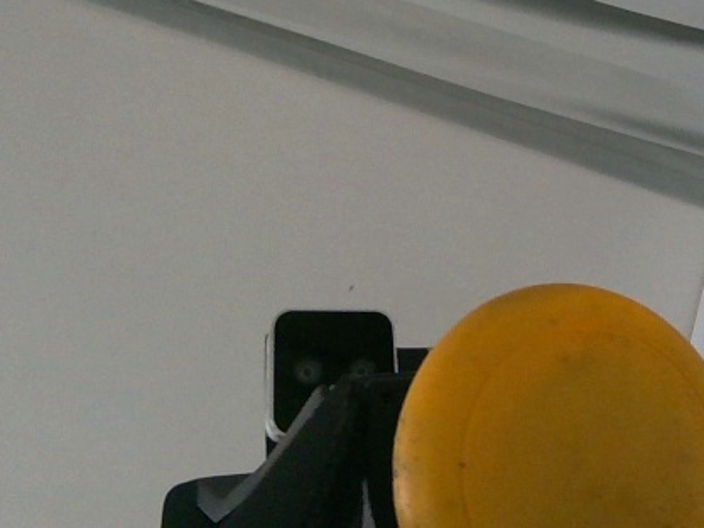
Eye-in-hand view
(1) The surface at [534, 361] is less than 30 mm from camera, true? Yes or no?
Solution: No
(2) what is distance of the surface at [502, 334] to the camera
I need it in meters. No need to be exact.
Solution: Roughly 0.07 m
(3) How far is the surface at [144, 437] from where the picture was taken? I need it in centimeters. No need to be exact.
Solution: Roughly 82 cm
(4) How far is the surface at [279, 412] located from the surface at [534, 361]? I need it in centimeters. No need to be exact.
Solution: Roughly 16 cm
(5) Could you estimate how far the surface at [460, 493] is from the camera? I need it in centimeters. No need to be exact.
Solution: Roughly 7 cm
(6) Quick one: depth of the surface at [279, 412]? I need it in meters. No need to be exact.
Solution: Roughly 0.22 m
